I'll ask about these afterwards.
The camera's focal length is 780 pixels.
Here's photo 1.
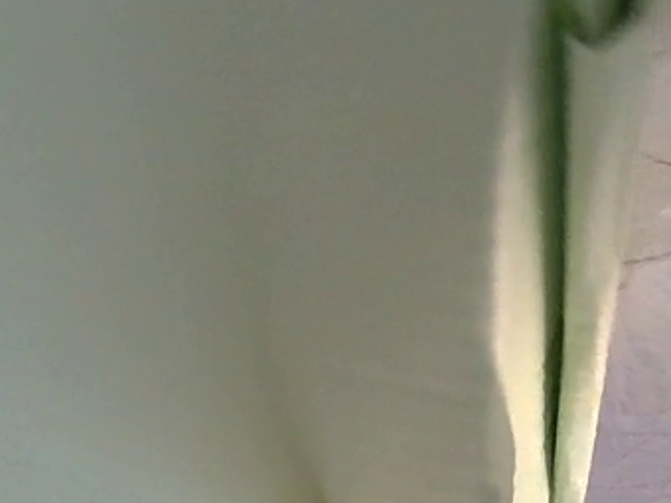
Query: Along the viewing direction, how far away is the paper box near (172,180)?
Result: around 3.4 inches
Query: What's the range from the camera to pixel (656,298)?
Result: around 5.3 inches
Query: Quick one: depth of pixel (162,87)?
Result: around 3.3 inches
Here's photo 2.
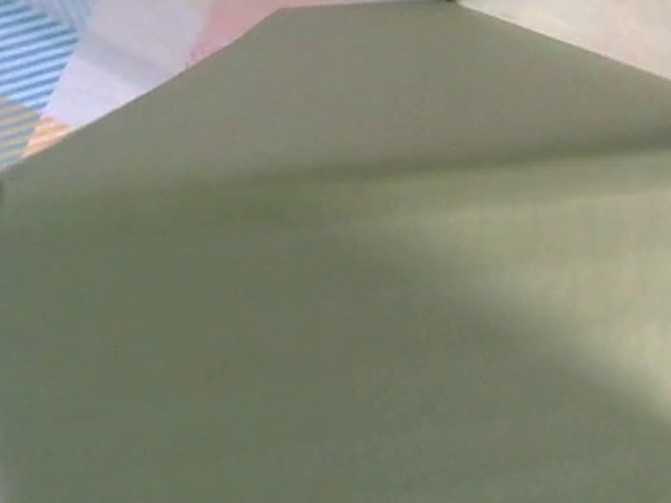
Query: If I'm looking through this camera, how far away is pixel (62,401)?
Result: around 1.7 inches
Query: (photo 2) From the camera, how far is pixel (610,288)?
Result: around 1.7 inches
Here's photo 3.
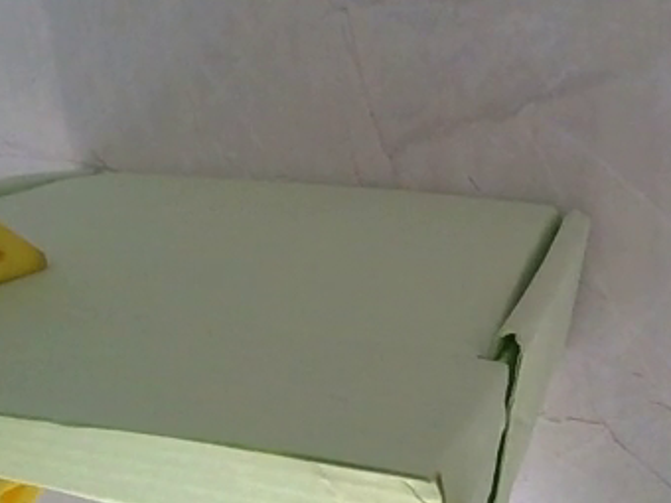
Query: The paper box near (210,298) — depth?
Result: around 5.7 inches
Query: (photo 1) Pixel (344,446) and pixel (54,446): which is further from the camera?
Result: pixel (54,446)
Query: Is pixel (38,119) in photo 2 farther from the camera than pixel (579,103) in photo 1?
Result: yes
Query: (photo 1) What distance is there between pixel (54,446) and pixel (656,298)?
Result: around 4.1 inches
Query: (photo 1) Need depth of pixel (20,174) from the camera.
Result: around 3.9 inches
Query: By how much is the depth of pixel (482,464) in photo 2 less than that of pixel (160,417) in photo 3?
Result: 2.4 inches
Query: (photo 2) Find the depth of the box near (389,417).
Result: around 1.8 inches
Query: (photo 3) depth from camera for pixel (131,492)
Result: around 4.5 inches
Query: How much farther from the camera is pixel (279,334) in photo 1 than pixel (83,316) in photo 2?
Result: 1.9 inches
